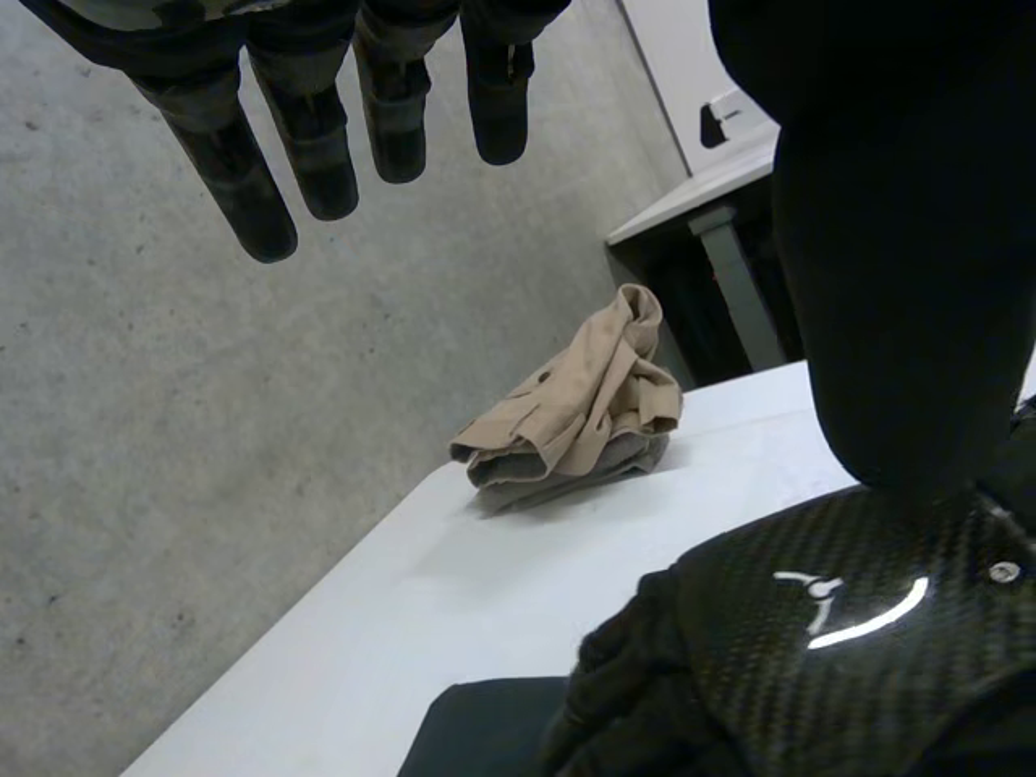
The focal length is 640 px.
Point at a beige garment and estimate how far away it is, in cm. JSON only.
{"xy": [627, 454], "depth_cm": 61.3}
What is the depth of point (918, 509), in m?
0.179
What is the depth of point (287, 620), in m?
0.724
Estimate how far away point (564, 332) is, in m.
1.458
